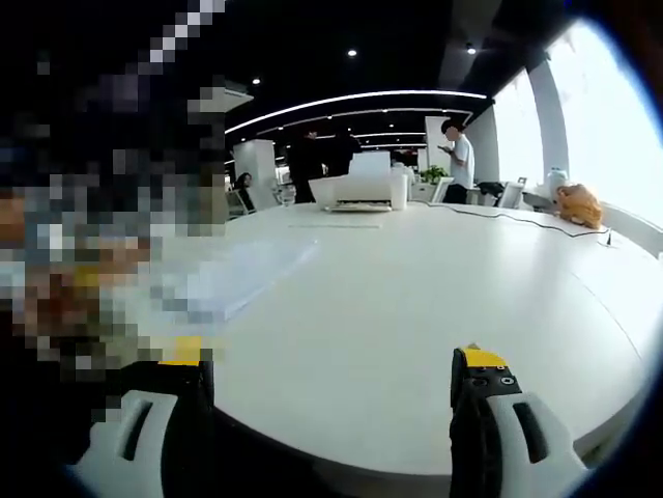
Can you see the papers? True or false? True
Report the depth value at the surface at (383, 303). 0.251 m, roughly.
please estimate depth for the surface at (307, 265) The surface at (307, 265) sits about 0.385 m away.
